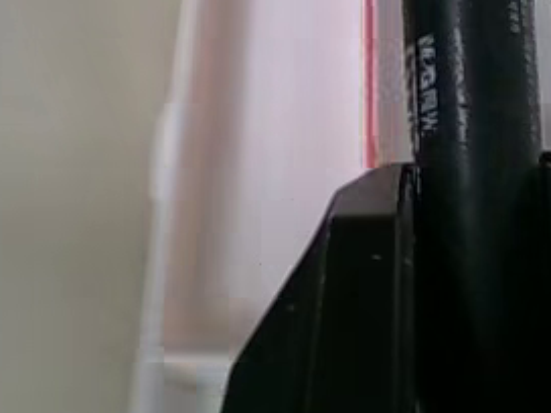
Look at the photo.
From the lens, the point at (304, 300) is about 7 centimetres away.
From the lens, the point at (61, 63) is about 19 centimetres away.
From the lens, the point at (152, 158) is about 18 centimetres away.
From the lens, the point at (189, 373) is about 16 centimetres away.
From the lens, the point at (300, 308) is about 7 centimetres away.
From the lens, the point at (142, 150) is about 18 centimetres away.
